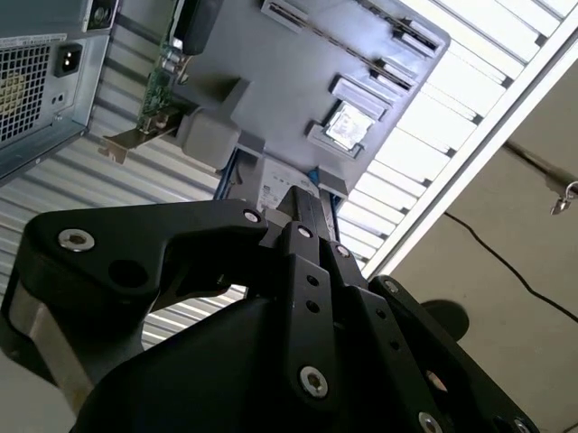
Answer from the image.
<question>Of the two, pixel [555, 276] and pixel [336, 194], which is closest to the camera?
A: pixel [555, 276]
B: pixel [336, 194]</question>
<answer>B</answer>
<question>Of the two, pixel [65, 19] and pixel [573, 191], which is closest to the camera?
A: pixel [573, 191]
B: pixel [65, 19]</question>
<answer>B</answer>
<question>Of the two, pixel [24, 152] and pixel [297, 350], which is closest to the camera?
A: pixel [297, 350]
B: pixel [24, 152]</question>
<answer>A</answer>
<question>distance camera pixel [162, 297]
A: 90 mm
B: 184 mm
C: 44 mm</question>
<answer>A</answer>
